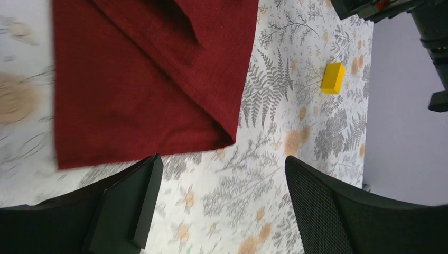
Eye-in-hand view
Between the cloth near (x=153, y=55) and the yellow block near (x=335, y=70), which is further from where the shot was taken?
The yellow block

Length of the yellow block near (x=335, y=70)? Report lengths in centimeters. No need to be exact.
Approx. 6 cm

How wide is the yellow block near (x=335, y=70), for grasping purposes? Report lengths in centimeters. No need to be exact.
Approx. 3 cm

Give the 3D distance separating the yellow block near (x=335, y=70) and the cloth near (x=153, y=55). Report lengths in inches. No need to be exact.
Approx. 13 in

